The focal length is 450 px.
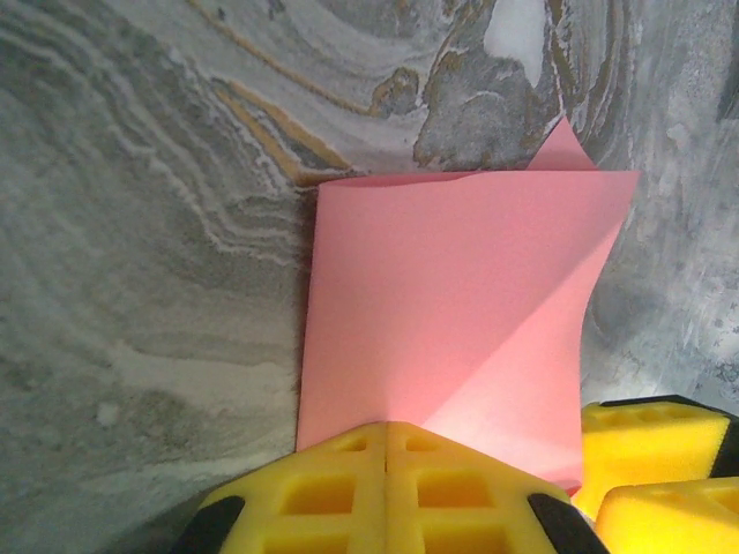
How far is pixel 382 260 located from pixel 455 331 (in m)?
0.029

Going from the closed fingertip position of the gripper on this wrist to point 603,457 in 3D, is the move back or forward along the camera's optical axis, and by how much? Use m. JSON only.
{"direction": "forward", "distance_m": 0.052}

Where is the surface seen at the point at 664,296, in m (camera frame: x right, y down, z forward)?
(0.159, 0.010, 0.246)

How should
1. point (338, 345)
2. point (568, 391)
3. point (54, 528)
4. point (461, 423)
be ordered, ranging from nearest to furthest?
point (54, 528) < point (338, 345) < point (461, 423) < point (568, 391)

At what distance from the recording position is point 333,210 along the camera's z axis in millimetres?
64

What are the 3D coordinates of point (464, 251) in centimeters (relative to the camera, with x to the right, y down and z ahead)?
(1.7, -0.5, 8.9)

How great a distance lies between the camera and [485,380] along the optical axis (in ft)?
0.354

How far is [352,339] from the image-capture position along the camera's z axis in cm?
7.6

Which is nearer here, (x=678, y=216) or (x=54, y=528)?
(x=54, y=528)

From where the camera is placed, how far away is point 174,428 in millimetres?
59

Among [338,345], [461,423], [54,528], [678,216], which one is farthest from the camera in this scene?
[678,216]

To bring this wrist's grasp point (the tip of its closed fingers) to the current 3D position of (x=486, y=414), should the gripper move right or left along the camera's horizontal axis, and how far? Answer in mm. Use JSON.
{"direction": "right", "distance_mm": 27}

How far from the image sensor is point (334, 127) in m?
0.061

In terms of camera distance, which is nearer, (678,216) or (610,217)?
(610,217)

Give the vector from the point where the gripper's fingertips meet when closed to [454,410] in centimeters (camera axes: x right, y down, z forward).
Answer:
(1.7, -0.5, 1.1)

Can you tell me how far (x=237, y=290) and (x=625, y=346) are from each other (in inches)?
8.57

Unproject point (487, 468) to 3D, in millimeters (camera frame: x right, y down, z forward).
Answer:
(18, 30, 70)

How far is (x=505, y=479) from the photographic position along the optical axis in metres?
0.067

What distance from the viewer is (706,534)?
3.92 inches

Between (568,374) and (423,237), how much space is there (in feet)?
0.267

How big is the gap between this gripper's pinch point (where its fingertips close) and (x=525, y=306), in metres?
0.048

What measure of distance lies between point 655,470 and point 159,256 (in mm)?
164

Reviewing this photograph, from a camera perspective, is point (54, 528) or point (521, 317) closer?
point (54, 528)

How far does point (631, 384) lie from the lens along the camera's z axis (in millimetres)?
261

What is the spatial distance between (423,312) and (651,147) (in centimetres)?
12.0

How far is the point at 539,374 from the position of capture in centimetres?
12.4
